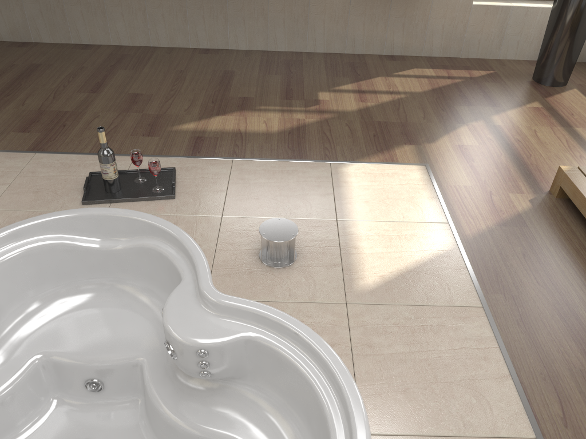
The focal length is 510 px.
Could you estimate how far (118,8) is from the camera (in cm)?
378

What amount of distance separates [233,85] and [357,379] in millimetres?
2371

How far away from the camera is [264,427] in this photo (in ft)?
6.01

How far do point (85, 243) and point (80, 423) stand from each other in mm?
745

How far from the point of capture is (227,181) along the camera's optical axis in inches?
95.6

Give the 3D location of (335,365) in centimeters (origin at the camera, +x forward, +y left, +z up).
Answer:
(157, -13, -45)

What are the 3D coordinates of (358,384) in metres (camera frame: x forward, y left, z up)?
(1.54, -0.20, -0.50)

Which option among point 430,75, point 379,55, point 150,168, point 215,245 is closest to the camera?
point 215,245

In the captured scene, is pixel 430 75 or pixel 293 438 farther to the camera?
pixel 430 75

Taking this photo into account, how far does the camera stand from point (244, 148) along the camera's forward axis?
106 inches

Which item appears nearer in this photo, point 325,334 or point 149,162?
point 325,334

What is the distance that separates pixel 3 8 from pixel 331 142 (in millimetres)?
2815

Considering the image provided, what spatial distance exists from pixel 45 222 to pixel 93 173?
387 millimetres

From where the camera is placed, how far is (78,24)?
3.85m

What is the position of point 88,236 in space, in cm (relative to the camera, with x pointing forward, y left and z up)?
(222, 90, -8)

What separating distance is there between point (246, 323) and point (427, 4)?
9.92 ft

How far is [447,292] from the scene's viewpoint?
6.14ft

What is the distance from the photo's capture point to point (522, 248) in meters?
2.10

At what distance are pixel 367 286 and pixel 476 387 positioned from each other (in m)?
0.51

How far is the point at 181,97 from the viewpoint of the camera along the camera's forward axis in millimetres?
3195

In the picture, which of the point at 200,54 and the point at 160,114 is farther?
the point at 200,54

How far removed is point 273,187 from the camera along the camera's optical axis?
7.87ft

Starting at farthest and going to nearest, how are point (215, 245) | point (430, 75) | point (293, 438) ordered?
point (430, 75) > point (215, 245) > point (293, 438)
